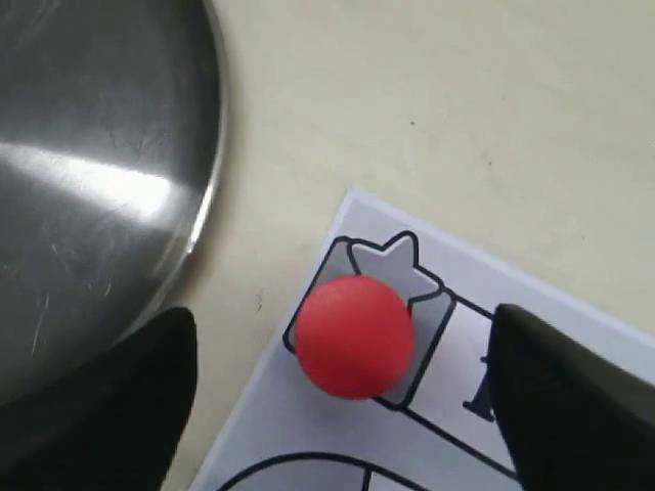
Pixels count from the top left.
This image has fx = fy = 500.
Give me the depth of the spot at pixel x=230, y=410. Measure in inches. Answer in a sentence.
The distance between the camera and the spot at pixel x=230, y=410 comes out to 7.6 inches.
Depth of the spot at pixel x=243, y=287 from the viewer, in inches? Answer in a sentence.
The spot at pixel x=243, y=287 has a depth from the camera of 8.0 inches.
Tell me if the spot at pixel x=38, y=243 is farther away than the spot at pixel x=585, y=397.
yes
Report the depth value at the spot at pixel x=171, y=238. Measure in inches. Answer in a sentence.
The camera depth at the spot at pixel x=171, y=238 is 7.9 inches.
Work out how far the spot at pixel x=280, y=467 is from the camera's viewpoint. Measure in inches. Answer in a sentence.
Looking through the camera, the spot at pixel x=280, y=467 is about 7.4 inches away.
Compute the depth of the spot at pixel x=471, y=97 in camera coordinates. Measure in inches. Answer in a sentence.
Judging by eye, the spot at pixel x=471, y=97 is 8.3 inches from the camera.
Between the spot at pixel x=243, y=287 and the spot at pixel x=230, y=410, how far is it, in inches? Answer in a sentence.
The actual distance between the spot at pixel x=230, y=410 and the spot at pixel x=243, y=287 is close to 1.8 inches.
